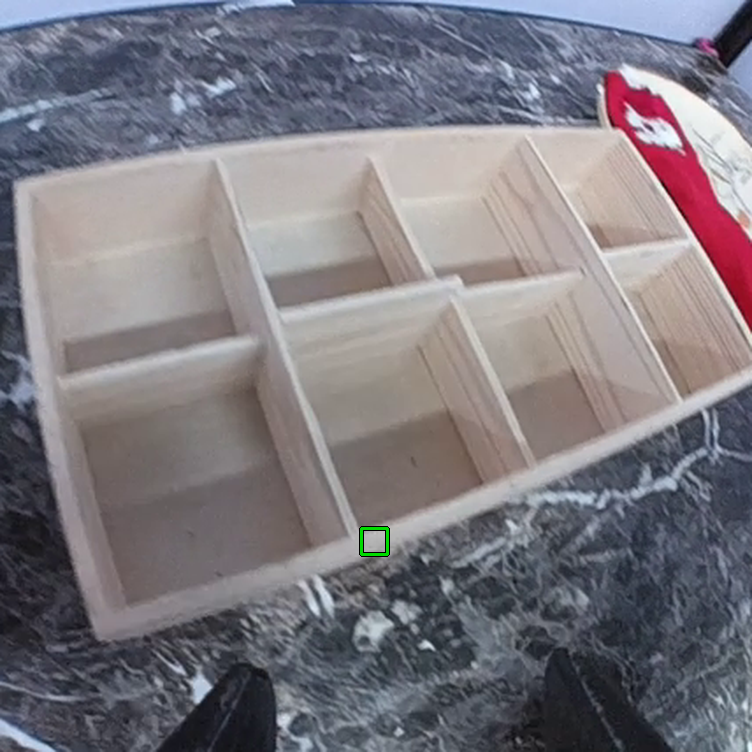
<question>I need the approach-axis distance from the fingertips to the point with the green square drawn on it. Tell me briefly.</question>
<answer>Roughly 7 cm ahead of the tips.</answer>
